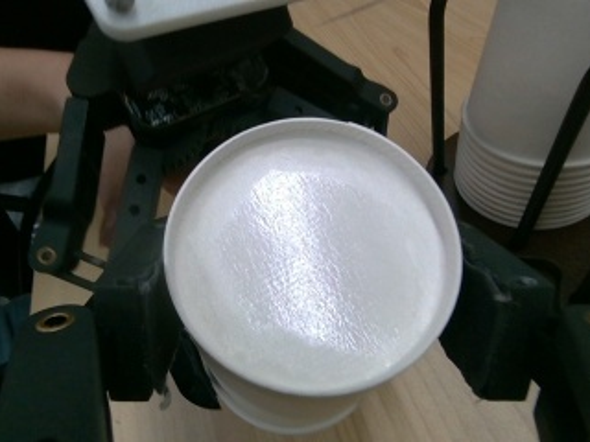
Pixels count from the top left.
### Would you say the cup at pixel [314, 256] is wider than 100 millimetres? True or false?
false

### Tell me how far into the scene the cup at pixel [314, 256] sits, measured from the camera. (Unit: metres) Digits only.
0.078

